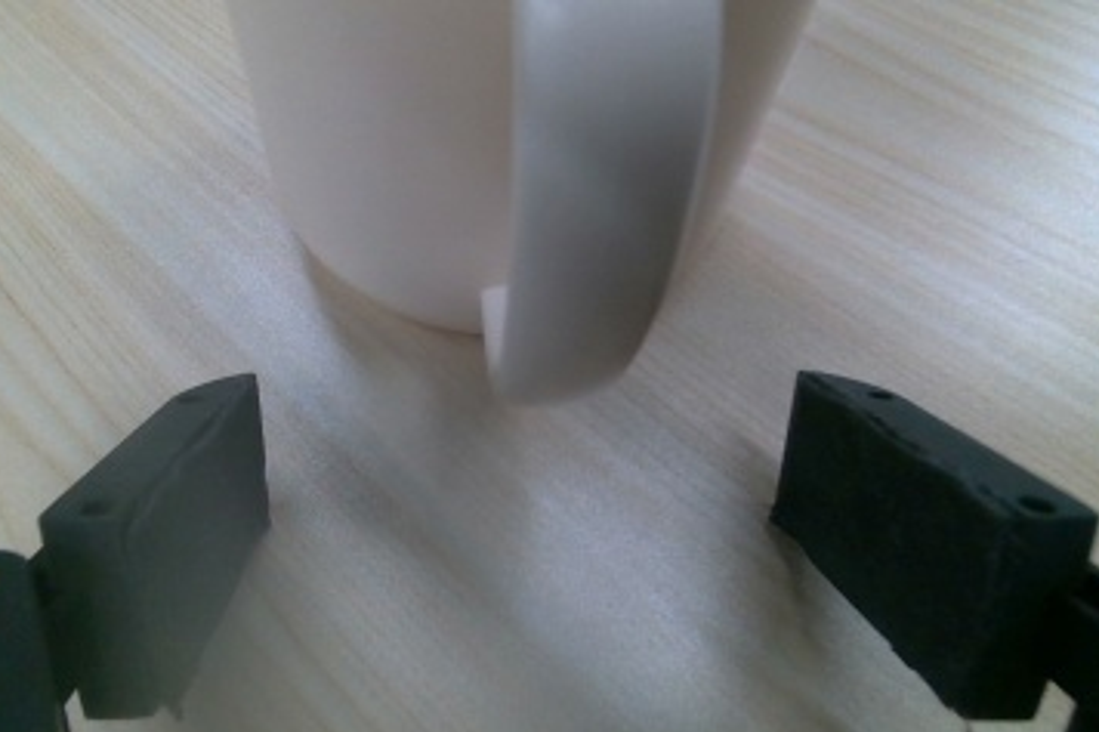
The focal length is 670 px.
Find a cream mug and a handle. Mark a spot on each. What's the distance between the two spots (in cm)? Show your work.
Cream mug: pixel (464, 202), depth ≈ 8.8 cm
Handle: pixel (618, 60), depth ≈ 4.2 cm
Difference in the image plane ≈ 1.0 cm
Depth difference = 8.8 − 4.2 = 4.6 cm
Distance = √(difference in the image plane² + depth difference²) = √(1.0² + 4.6²) = 4.7 cm
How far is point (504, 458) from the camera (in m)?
0.109
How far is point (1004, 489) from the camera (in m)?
0.062
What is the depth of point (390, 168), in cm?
8.9
